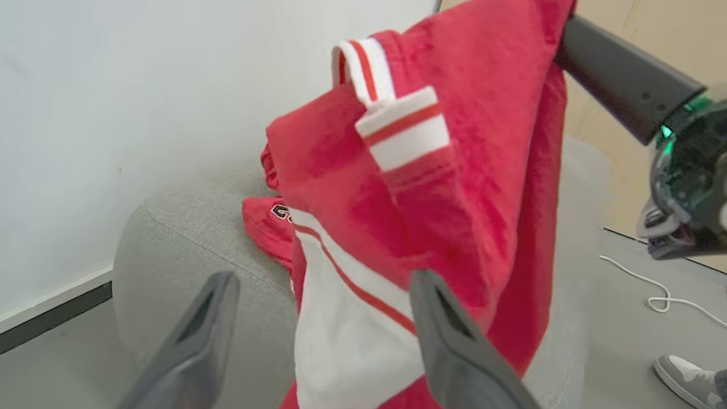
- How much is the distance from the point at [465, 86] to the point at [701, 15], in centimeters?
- 152.6 centimeters
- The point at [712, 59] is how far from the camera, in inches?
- 52.1 inches
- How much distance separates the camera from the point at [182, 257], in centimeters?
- 47.0 centimeters
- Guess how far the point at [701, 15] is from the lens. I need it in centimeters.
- 130.1 centimeters
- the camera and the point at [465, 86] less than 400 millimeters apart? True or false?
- true
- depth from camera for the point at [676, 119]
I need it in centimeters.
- 18.7 centimeters
